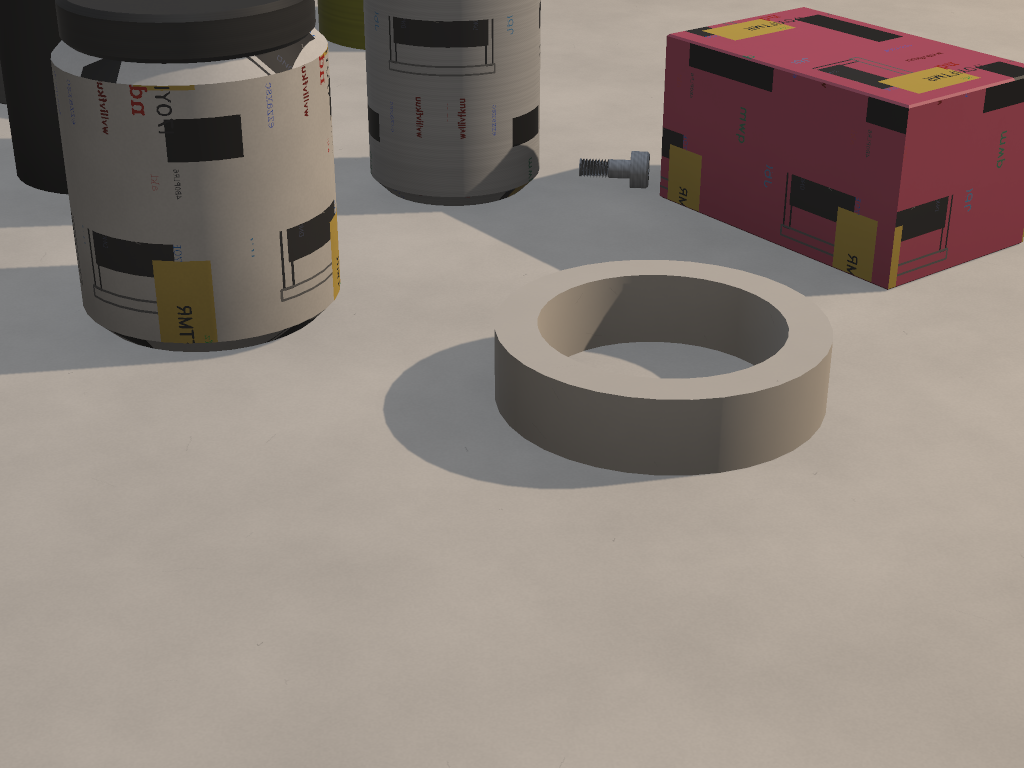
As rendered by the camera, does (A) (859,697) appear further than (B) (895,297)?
No

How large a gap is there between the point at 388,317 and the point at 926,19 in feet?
1.671

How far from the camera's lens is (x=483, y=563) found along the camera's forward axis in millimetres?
405

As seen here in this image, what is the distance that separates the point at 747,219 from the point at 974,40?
338 millimetres

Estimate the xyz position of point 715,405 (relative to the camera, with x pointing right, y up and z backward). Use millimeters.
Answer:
(56, -6, -437)

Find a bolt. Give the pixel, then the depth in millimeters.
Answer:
(620, 168), 655 millimeters

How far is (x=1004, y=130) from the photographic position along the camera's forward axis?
571 millimetres

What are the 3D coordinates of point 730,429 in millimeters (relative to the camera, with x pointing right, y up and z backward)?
(61, -13, -442)

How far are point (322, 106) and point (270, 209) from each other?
3.9 cm

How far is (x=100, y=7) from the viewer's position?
0.475 meters

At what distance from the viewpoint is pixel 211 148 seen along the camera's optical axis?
18.99 inches

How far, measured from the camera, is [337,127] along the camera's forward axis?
73.5 cm

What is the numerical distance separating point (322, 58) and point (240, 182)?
0.050 meters

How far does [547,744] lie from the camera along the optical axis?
0.342 metres

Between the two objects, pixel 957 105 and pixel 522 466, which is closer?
pixel 522 466

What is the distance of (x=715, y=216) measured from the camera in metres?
0.626

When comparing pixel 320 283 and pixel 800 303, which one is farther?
pixel 320 283

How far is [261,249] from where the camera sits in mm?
503

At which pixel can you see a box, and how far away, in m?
(846, 142), 0.560 m
